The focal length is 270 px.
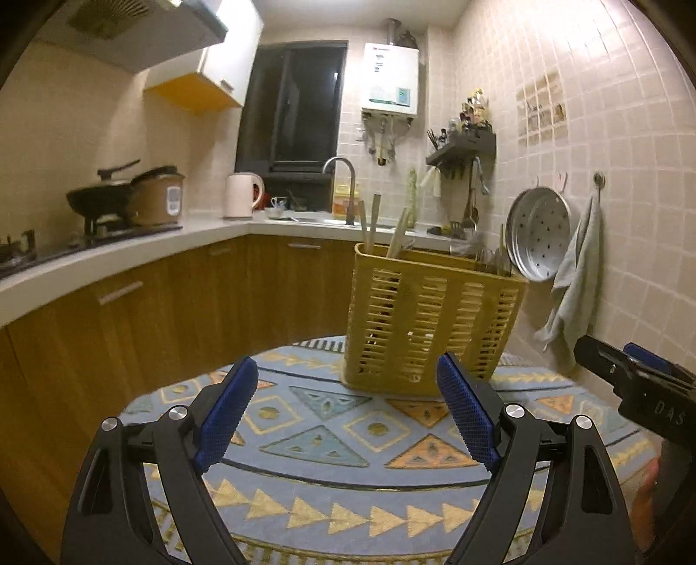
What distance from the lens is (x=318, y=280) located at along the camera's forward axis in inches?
46.36

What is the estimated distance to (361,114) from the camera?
1.439 m

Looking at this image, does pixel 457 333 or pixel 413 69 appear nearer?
pixel 457 333

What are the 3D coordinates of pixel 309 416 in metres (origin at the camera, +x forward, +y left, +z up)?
(0.229, 0.036, -0.120)

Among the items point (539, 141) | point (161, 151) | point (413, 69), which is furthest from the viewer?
point (413, 69)

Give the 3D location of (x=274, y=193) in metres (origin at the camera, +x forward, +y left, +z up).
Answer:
(1.673, 0.499, 0.638)

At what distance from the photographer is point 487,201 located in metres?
1.005

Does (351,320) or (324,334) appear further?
(324,334)

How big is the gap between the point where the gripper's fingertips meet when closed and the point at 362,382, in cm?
16.1

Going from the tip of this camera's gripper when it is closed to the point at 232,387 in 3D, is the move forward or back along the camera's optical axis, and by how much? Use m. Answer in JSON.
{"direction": "back", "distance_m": 0.046}

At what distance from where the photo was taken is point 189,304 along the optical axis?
724mm

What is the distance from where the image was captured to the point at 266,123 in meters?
1.548

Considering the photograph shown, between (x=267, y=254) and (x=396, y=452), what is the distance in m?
1.073

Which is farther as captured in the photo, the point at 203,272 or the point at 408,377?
the point at 203,272

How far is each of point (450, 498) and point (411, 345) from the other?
15.3 cm

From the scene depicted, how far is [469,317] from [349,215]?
1320 millimetres

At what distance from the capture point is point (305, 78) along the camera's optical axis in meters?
1.435

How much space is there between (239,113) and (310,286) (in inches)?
52.75

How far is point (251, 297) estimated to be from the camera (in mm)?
1212

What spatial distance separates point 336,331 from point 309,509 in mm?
1117

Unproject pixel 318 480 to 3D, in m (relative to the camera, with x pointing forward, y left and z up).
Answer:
(0.162, 0.023, -0.144)

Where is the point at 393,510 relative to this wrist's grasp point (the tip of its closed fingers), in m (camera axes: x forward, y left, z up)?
(0.009, -0.033, -0.123)

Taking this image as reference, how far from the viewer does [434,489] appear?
0.515ft

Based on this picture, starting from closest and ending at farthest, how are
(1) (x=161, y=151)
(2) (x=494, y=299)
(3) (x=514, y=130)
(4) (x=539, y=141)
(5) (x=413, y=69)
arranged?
(2) (x=494, y=299), (4) (x=539, y=141), (3) (x=514, y=130), (1) (x=161, y=151), (5) (x=413, y=69)

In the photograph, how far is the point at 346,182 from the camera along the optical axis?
154.8 cm

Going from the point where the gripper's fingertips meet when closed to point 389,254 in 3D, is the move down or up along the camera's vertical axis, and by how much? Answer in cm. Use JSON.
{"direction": "up", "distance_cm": 7.2}

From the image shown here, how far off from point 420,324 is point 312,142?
169.2 centimetres
